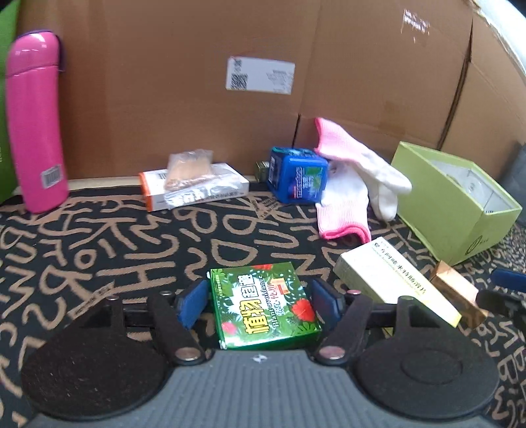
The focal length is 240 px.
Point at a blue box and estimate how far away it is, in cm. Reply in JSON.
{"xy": [296, 178], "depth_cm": 26.0}
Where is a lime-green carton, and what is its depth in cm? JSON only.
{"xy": [437, 211], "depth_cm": 24.0}
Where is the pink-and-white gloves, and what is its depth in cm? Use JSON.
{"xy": [348, 184], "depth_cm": 28.0}
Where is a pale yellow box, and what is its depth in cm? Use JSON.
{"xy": [391, 280], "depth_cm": 17.3}
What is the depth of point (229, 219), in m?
0.24
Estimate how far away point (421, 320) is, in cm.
7.4
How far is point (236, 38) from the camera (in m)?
0.21
